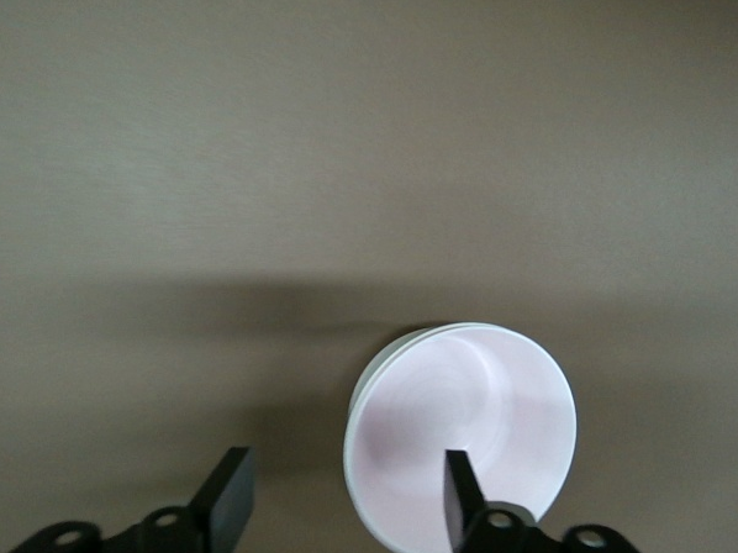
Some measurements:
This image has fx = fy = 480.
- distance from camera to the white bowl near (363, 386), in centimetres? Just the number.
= 23.0
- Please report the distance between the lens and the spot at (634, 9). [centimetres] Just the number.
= 28.4
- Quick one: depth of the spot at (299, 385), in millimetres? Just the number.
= 255
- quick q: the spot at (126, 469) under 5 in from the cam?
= no
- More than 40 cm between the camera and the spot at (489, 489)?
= no
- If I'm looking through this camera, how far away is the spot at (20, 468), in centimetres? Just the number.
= 22.6
